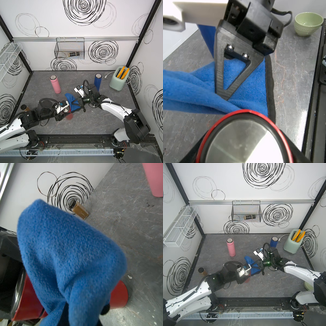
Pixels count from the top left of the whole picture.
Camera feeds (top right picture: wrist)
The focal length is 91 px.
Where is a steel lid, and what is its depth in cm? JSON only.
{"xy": [241, 141], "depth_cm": 6.2}
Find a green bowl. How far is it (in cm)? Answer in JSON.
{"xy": [308, 23], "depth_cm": 45.2}
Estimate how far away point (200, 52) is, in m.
0.496
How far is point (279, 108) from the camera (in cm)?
29.9
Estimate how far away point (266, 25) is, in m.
0.093
